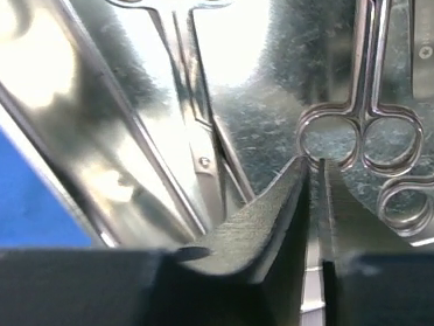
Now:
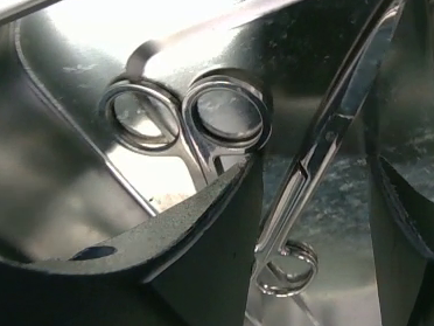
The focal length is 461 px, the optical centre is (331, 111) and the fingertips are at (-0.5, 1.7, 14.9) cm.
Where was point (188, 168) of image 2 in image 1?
[162, 24]
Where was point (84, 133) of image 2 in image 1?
out of view
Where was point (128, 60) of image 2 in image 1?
out of view
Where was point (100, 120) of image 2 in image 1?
out of view
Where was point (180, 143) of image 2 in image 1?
out of view
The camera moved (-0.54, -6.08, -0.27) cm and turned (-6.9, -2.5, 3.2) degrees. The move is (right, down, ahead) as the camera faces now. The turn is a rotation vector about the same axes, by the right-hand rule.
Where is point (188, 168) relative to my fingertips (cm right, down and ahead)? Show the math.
Match in image 1: (162, 24)
Lens distortion: small
With the camera's turn undone = (162, 24) rotated by (6.9, 2.5, -3.2) degrees = (174, -24)
Disparity in y = -24 - 168 = -192 px
Pixels from centre = -24 - 111 = -135 px
Depth = (focal length * move down - pixels from centre * move ahead) / disparity = (461 * (-6.08) - (-135) * (-0.27)) / (-192) = (-2802.88 - 36.45) / (-192) = -2839.33 / (-192) = 14.8 cm
Right of the camera = (x - centre x) * depth / focal length = (188 - 331) * 14.8 / 461 = -4.6 cm
Down from the camera = (y - centre y) * depth / focal length = (168 - 111) * 14.8 / 461 = 1.8 cm
From the fingertips = (right, down, depth) - fingertips = (-4.6, 1.8, 14.8) - (-0.5, 1.7, 14.9) = (-4.1, 0.1, -0.1) cm
Is that point where the fingertips would close? maybe
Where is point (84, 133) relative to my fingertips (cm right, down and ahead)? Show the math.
Match in image 1: out of view, so can't triangulate
Estimated depth ~ 14.6 cm
Right of the camera = (x - centre x) * depth / focal length = (84 - 331) * 14.6 / 461 = -7.8 cm
Down from the camera = (y - centre y) * depth / focal length = (133 - 111) * 14.6 / 461 = 0.7 cm
From the fingertips = (right, down, depth) - fingertips = (-7.8, 0.7, 14.6) - (-0.5, 1.7, 14.9) = (-7.3, -1.0, -0.3) cm
Is that point where the fingertips would close? no
